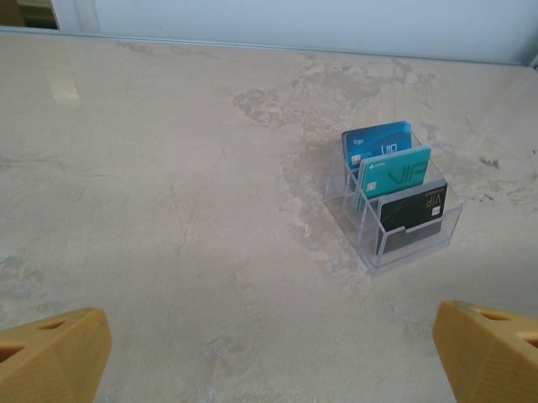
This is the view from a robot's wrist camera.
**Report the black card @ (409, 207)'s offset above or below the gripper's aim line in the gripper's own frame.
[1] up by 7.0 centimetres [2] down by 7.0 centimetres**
[2]

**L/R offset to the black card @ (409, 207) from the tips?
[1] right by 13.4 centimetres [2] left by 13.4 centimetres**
[1]

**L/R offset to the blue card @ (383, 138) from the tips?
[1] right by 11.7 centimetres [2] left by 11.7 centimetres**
[1]

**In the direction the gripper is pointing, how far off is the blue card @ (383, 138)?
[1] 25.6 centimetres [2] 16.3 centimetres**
[1]

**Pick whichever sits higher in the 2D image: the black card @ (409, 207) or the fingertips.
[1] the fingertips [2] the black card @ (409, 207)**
[2]

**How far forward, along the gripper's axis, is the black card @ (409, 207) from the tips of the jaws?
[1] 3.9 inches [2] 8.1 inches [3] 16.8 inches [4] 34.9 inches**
[2]

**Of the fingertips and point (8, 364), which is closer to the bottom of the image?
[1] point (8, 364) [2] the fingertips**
[1]

